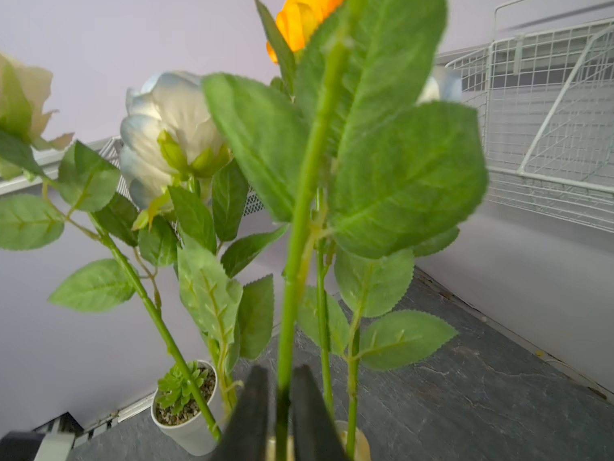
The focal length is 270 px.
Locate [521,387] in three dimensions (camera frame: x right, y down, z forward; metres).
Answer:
(0.286, 0.197, 0.404)

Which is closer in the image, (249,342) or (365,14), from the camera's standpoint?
(365,14)

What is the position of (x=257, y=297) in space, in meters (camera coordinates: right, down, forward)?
(-0.031, 0.037, 0.161)

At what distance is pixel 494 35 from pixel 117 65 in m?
0.481

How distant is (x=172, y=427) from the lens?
0.317 metres

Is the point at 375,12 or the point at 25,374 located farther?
the point at 25,374

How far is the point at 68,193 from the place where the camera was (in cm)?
15.3

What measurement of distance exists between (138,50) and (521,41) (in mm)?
467

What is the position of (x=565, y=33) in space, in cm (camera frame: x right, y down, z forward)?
(26.1, -18.7, 30.7)

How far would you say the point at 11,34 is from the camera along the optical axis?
27.3 centimetres

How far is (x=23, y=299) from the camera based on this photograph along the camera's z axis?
35.4 centimetres

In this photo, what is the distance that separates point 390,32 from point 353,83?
0.041ft

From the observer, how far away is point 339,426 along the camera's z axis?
34.4cm

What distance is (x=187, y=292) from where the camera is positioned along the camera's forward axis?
0.168 meters

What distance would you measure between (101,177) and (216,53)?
0.310 metres

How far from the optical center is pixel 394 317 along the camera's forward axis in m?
0.161

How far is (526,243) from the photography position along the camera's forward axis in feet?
1.402

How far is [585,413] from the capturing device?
0.372 m

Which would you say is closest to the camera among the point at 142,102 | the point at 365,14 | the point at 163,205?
the point at 365,14

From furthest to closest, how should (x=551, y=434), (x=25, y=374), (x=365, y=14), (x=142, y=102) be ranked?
(x=25, y=374)
(x=551, y=434)
(x=142, y=102)
(x=365, y=14)

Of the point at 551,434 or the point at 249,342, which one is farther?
the point at 551,434

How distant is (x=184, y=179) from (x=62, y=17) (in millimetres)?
327

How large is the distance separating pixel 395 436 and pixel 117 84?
0.565 metres
